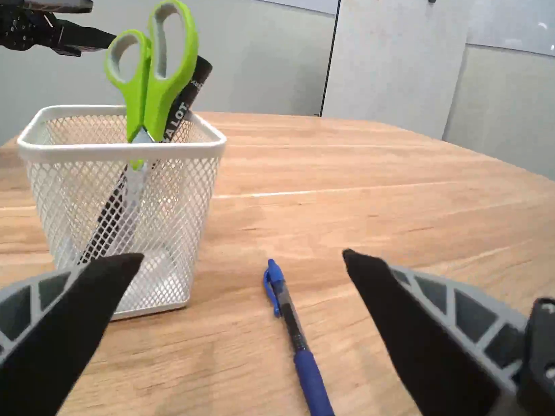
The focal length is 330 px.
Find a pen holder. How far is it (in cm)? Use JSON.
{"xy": [94, 208], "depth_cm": 14.7}
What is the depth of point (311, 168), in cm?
49.5
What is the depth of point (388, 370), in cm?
16.8
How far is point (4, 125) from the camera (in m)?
1.724
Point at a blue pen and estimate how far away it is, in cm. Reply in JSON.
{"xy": [322, 415], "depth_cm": 13.4}
